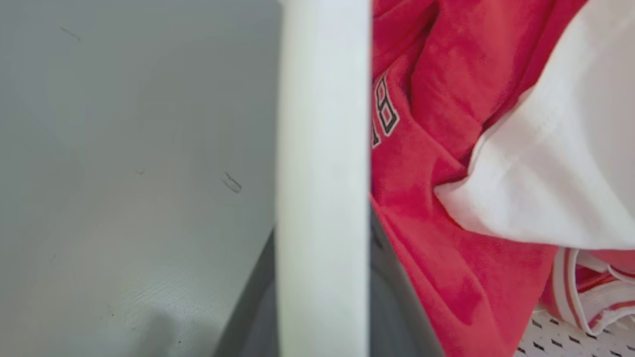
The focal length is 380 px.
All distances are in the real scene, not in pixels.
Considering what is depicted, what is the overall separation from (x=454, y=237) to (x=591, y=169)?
4.8 cm

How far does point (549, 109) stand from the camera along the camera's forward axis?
4.65 inches

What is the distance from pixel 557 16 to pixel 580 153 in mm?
49

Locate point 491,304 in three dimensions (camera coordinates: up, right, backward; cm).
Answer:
(-4.4, 6.1, -13.2)

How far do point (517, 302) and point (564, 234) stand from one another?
30mm

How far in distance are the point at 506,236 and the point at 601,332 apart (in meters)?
0.099

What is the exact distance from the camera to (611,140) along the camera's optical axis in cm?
12.1

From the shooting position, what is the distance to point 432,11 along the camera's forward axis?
13.2cm

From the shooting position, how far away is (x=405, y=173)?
0.430 feet

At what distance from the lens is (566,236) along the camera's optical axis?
0.125m

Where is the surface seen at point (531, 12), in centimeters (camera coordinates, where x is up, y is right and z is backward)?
(5.8, 7.5, -13.0)

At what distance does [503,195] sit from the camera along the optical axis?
0.402 ft

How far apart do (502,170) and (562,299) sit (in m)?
0.095

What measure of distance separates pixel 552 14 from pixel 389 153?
7.5cm

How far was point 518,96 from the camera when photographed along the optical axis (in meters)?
0.131

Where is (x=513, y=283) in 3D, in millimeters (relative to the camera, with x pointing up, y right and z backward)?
(-38, 71, -137)

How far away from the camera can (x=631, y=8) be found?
0.115 meters

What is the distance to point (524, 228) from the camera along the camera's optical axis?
12.5 centimetres
